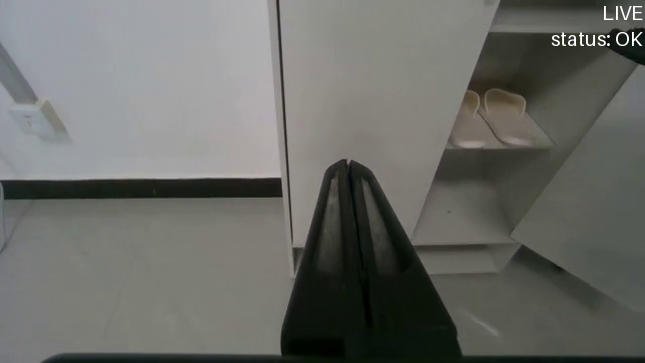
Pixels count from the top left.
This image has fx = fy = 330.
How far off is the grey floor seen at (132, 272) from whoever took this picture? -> 71.2 centimetres
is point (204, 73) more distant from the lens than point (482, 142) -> Yes
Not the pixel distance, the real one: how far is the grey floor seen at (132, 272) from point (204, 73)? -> 44.8 centimetres
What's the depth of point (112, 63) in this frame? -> 61.1 centimetres
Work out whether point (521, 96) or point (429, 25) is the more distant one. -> Point (521, 96)
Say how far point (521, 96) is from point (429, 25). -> 34.6 centimetres
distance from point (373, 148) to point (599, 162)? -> 33.6 centimetres
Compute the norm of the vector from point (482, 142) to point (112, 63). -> 66.6 centimetres
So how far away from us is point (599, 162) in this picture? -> 48.2 centimetres
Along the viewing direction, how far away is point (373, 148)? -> 45.0 centimetres
